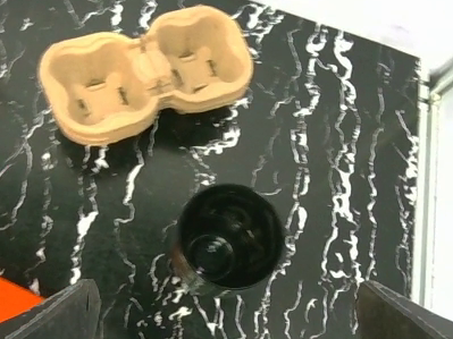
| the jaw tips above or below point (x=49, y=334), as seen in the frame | above |
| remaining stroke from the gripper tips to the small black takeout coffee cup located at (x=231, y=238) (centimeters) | 19 |
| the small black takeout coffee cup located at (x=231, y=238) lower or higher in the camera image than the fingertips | higher |
